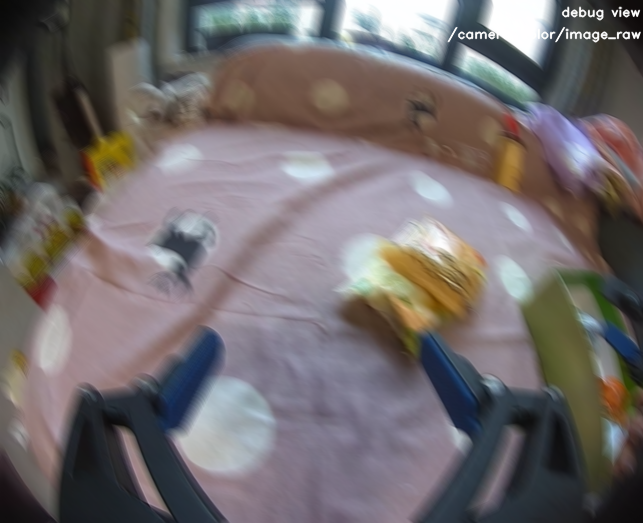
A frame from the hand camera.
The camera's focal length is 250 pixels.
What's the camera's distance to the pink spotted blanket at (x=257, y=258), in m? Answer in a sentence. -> In this image, the depth of the pink spotted blanket at (x=257, y=258) is roughly 0.221 m.
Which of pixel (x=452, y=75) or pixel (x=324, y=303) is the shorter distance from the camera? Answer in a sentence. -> Between pixel (x=452, y=75) and pixel (x=324, y=303), the lens is nearest to pixel (x=324, y=303).
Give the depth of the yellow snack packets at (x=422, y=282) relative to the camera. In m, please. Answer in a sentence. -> The yellow snack packets at (x=422, y=282) appears at a camera distance of 0.193 m.
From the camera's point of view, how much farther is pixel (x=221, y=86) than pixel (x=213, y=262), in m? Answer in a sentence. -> Compared with pixel (x=213, y=262), pixel (x=221, y=86) is farther from the lens by 0.194 m.
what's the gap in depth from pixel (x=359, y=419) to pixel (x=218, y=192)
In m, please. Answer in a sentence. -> Pixel (x=218, y=192) is farther from the camera than pixel (x=359, y=419) by 0.124 m.
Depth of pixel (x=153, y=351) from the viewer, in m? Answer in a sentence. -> From where the picture was taken, pixel (x=153, y=351) is about 0.147 m away.
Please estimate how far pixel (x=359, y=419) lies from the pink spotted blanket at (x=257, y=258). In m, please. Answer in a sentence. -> Measured point to point, pixel (x=359, y=419) and the pink spotted blanket at (x=257, y=258) are 0.160 m apart.
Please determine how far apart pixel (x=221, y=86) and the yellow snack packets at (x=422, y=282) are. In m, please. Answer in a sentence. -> distance from pixel (x=221, y=86) to the yellow snack packets at (x=422, y=282) is roughly 0.545 m
